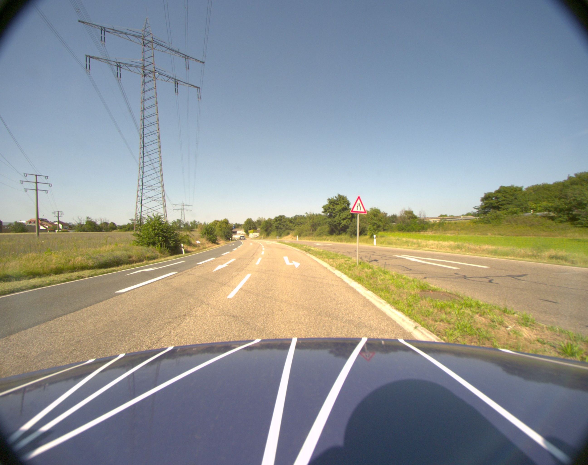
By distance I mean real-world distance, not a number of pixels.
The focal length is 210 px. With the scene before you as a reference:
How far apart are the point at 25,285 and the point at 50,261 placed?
402 cm

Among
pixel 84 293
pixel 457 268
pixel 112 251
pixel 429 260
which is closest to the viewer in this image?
pixel 84 293

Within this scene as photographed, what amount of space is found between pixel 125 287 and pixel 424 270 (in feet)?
37.2

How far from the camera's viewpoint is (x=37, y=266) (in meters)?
10.4

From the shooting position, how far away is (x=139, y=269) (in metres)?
11.4

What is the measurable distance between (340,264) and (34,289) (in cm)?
1113

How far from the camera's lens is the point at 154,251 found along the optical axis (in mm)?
19383

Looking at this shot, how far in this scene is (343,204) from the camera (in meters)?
39.4

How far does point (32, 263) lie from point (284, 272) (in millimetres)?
11872

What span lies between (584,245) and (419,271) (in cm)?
2148

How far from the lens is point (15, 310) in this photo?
5.23m

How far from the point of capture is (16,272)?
28.6ft

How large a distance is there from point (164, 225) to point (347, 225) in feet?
93.4

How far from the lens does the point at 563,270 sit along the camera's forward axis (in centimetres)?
764

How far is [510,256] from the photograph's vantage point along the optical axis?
1198cm

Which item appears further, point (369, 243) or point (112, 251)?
point (369, 243)

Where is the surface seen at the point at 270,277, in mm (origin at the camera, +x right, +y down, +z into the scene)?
(-965, 1668, 8119)

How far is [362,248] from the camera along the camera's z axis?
20.2 m

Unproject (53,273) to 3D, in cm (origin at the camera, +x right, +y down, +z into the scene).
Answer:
(-1111, 176, 948)

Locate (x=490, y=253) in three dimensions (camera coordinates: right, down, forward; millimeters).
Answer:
(12506, 1167, 13246)

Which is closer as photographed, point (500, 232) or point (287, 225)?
point (500, 232)

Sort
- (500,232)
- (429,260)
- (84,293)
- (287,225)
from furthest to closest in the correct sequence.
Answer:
1. (287,225)
2. (500,232)
3. (429,260)
4. (84,293)

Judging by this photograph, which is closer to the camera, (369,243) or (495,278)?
(495,278)
